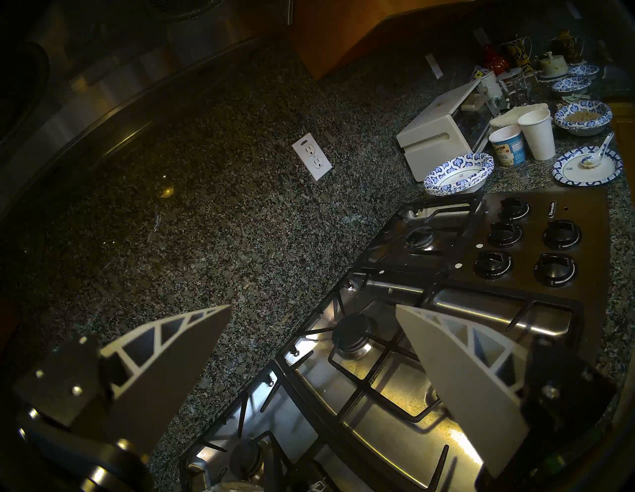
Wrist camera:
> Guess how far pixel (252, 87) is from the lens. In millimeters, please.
Looks like 544 millimeters.
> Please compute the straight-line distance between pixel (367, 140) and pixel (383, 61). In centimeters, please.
I'd say 33 centimeters.
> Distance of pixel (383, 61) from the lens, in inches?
I'd say 30 inches.
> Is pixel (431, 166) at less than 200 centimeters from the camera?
Yes
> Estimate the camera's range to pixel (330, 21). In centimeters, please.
48 centimeters.
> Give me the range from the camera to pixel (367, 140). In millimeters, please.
It's 730 millimeters away.
